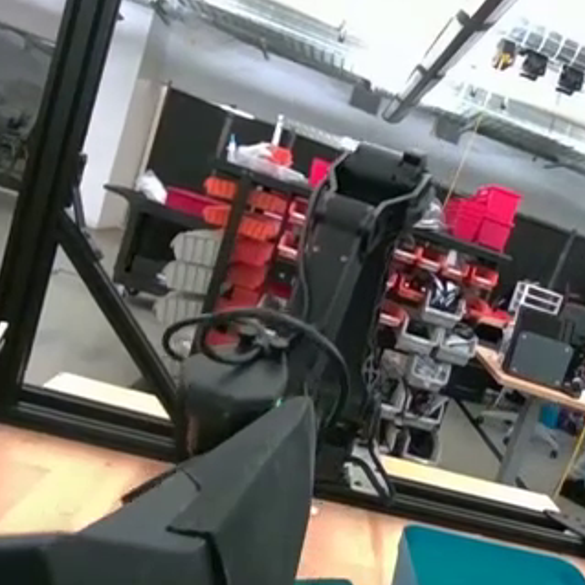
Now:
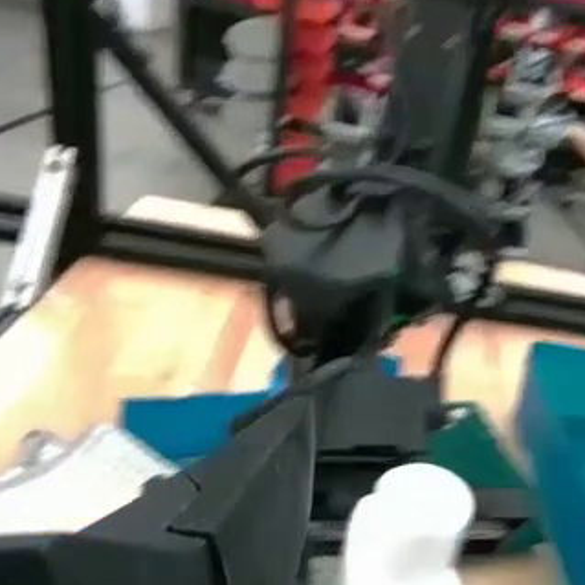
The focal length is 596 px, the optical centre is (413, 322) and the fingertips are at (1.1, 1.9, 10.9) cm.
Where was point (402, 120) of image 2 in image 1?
[302, 307]
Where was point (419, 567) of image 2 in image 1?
out of view
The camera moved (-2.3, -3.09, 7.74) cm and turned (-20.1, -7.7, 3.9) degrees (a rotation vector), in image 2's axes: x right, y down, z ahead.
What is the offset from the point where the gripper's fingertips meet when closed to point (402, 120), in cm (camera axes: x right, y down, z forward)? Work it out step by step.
Same point in image 1: (302, 307)
Lens distortion: small
With the camera's turn undone = (302, 307) rotated by (20.1, 7.7, -3.9) degrees = (371, 94)
Disparity in x = 371 − 402 = -31 px
Pixels from centre = 371 − 413 = -42 px
Depth = (focal length × move right − pixels from centre × move ahead) ÷ disparity = (596 × (-2.3) − (-42) × 7.74) ÷ (-31) = (-1370.8 − (-325.08)) ÷ (-31) = -1045.72 ÷ (-31) = 33.7 cm
Right of the camera = (x − centre x) × depth ÷ focal length = (402 − 413) × 33.7 ÷ 596 = -0.6 cm
Down from the camera = (y − centre y) × depth ÷ focal length = (120 − 322) × 33.7 ÷ 596 = -11.4 cm
From the fingertips = (right, down, depth) − fingertips = (-0.6, -11.4, 33.7) − (1.1, 1.9, 10.9) = (-1.7, -13.3, 22.8) cm
Between the fingers? no
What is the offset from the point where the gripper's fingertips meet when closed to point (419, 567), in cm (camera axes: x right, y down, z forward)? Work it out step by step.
Same point in image 1: out of view, so can't triangulate
Depth ≈ 16.4 cm
Right of the camera = (x − centre x) × depth ÷ focal length = (419 − 413) × 16.4 ÷ 596 = 0.2 cm
Down from the camera = (y − centre y) × depth ÷ focal length = (567 − 322) × 16.4 ÷ 596 = 6.7 cm
From the fingertips = (right, down, depth) − fingertips = (0.2, 6.7, 16.4) − (1.1, 1.9, 10.9) = (-0.9, 4.8, 5.5) cm
Between the fingers? no
